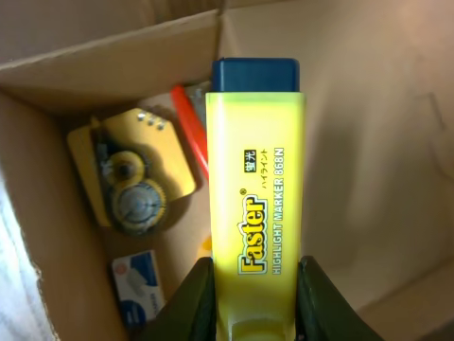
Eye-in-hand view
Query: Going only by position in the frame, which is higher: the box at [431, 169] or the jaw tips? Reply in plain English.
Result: The box at [431, 169] is higher in the frame.
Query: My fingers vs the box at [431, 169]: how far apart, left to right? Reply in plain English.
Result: Close to 11.9 cm right.
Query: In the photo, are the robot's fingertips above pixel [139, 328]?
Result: Yes.
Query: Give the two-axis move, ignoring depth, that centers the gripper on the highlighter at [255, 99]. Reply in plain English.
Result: 0.1 cm right and 5.6 cm up, then it's aligned.
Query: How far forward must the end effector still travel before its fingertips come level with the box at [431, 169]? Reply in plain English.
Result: 11.3 cm or so.
